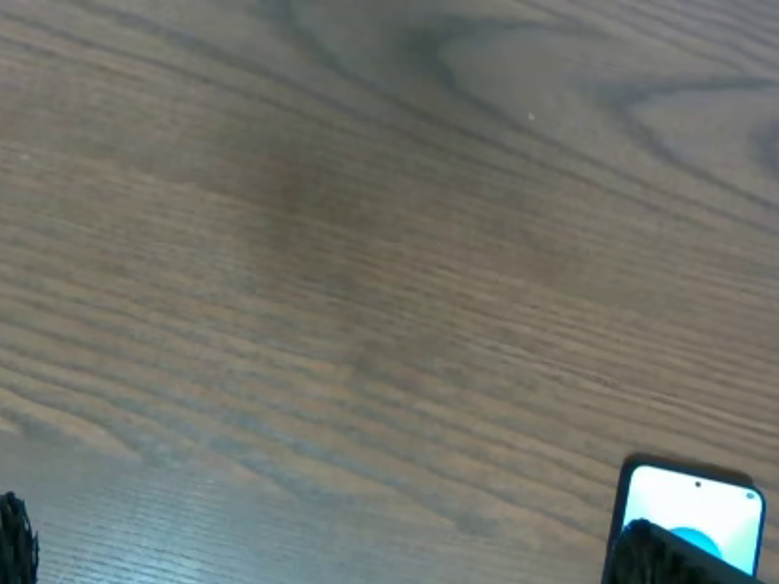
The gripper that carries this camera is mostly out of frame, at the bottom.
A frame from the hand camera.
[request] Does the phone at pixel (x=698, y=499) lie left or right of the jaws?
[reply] Right
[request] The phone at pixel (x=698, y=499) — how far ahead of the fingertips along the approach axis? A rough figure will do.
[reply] 7 inches
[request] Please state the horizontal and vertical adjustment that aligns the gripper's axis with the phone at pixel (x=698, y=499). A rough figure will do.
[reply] 8 inches to the right and 6 inches down
